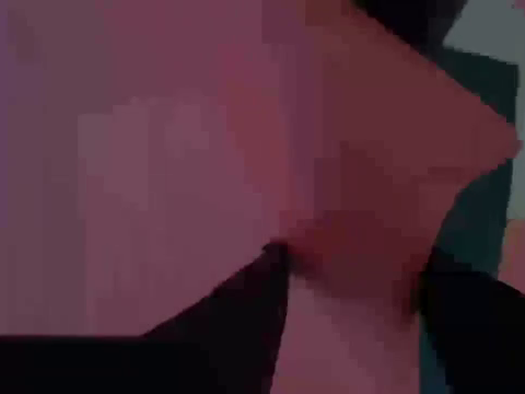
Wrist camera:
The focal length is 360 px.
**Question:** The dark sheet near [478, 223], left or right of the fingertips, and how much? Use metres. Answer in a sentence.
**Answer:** The TCP must translate sideways to align with the dark sheet near [478, 223], by 0.044 metres to the right.

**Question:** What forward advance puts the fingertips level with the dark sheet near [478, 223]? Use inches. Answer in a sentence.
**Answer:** Moving straight along its axis, the tool tip reaches the level of the dark sheet near [478, 223] after 0.5 inches.

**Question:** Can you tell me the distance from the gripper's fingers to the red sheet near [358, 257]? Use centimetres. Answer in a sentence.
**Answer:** Distance from the claw tips to the red sheet near [358, 257] is estimated at 0.3 centimetres.

